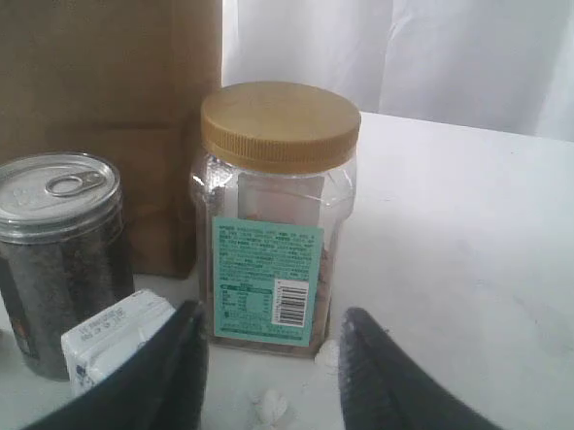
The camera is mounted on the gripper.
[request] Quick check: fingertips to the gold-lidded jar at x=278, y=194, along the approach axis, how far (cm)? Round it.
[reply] Roughly 14 cm.
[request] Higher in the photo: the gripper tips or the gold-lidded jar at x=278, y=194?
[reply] The gold-lidded jar at x=278, y=194.
